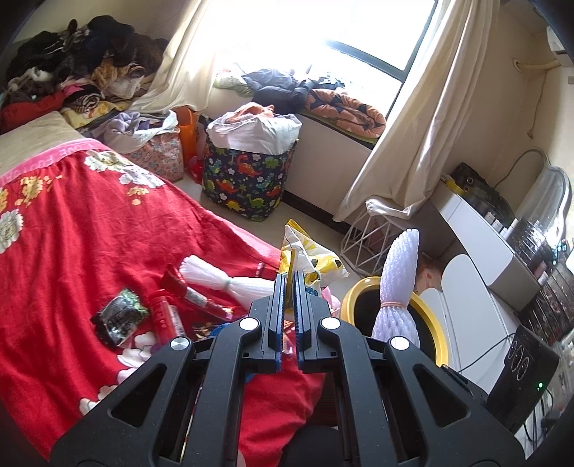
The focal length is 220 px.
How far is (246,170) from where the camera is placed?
110.1cm

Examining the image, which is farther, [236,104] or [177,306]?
[236,104]

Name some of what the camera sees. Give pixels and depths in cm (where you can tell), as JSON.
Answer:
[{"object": "thin yellow-and-white wrapper", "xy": [305, 252]}, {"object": "dark foil packet", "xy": [118, 316], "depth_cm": 17.6}, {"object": "red tube", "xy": [167, 316], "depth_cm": 20.5}, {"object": "red bedspread", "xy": [90, 223]}, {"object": "bin", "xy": [350, 298], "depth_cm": 35.2}]

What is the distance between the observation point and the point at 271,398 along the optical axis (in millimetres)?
197

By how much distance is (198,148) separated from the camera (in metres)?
1.44

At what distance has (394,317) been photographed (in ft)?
0.57

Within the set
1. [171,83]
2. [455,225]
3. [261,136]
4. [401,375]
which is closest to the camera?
[401,375]

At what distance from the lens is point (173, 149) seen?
1204mm

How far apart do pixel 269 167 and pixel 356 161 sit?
59.5cm

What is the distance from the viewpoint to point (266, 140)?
1.02m

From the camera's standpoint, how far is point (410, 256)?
195 mm

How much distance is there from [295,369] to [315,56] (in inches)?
89.81

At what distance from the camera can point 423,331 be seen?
0.39 m

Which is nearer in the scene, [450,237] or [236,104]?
[450,237]

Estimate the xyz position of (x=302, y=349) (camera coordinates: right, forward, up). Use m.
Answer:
(0.006, 0.072, -0.044)

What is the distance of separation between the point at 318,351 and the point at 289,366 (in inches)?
8.35

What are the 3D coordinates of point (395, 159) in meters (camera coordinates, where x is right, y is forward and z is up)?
(0.628, 1.128, 0.399)

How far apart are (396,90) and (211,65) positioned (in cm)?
159.0
